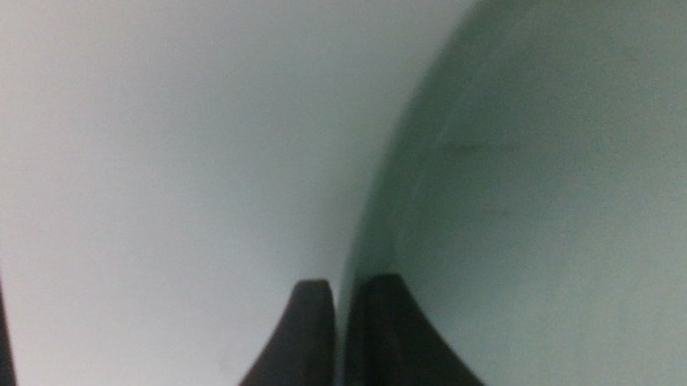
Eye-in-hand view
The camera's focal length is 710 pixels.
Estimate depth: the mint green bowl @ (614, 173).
Roughly 13.4 centimetres.
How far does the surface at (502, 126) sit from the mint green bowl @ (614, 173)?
It's about 2.3 centimetres.
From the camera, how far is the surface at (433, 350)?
The surface at (433, 350) sits about 9.4 centimetres away.
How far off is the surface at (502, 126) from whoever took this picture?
About 13.1 centimetres from the camera.
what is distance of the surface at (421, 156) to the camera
Around 13.2 centimetres.
